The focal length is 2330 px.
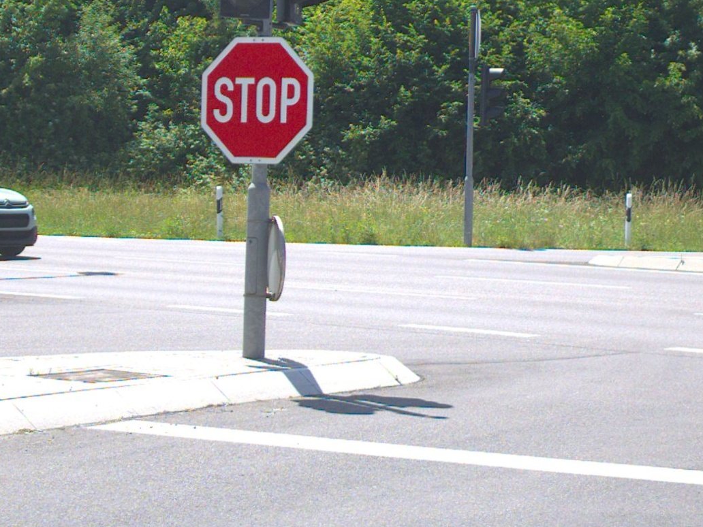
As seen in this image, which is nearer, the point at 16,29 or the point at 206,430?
the point at 206,430

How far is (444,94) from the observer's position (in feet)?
194

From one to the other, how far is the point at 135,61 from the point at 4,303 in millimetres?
39314

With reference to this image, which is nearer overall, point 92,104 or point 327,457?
point 327,457

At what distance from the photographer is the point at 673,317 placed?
24841 millimetres

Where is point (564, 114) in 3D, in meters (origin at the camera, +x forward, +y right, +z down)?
(59.29, 5.42, -3.75)

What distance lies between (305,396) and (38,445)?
3.09 metres

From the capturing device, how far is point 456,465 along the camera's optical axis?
40.6 ft

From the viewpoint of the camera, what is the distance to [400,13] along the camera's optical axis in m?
60.7

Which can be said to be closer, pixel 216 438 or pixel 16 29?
pixel 216 438

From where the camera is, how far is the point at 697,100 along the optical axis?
2297 inches

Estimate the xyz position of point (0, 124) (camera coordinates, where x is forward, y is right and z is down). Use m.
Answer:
(61.26, -9.22, -3.64)

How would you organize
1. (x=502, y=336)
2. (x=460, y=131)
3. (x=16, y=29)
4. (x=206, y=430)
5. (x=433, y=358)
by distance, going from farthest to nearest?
(x=16, y=29), (x=460, y=131), (x=502, y=336), (x=433, y=358), (x=206, y=430)

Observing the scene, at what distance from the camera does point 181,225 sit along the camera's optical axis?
44.6 m

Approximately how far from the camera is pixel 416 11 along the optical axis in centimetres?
6123

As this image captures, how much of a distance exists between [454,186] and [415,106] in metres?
10.6

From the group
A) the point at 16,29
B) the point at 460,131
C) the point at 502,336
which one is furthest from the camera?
the point at 16,29

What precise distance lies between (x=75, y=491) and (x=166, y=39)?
53.4m

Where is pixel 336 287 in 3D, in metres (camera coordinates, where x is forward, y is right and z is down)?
(28.81, -0.18, 0.29)

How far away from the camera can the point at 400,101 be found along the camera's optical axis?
59.9 metres

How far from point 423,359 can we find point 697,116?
40.3 metres

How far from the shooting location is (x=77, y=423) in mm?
13571

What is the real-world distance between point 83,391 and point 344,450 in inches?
81.3
